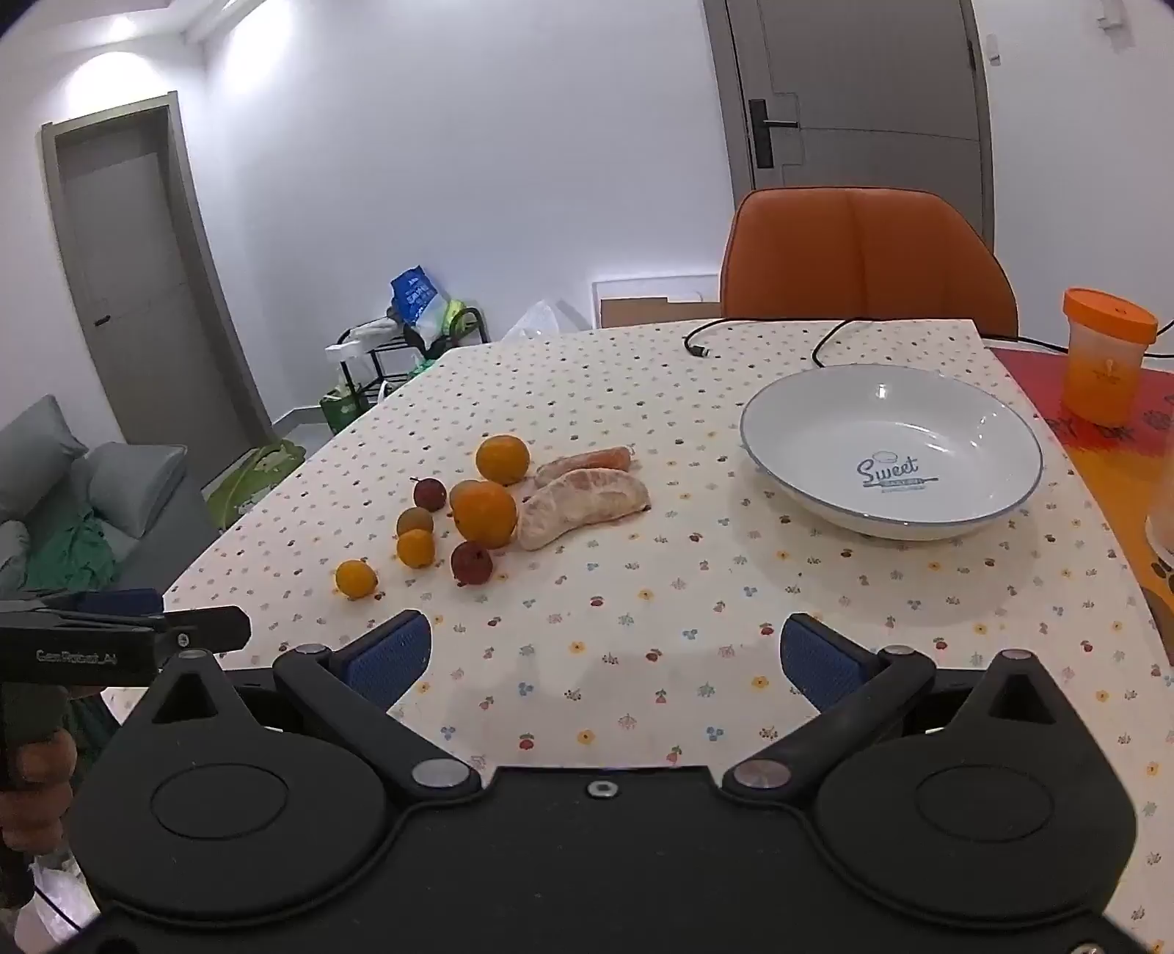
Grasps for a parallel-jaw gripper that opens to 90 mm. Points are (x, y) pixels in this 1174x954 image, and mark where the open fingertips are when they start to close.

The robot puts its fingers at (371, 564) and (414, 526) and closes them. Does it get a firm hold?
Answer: No

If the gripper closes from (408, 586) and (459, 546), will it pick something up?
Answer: No

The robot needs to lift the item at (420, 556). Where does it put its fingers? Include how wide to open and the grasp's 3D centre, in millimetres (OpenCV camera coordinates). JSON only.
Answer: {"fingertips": [[391, 575], [440, 536]], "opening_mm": 43, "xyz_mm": [-123, 44, 342]}

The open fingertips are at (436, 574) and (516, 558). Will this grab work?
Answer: Yes

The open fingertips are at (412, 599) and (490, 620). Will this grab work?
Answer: No

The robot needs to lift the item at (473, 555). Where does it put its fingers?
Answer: [[422, 583], [529, 558]]

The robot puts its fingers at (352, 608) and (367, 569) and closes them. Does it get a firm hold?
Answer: Yes

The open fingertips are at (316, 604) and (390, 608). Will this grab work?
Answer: No

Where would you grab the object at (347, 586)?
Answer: [[324, 589], [401, 582]]

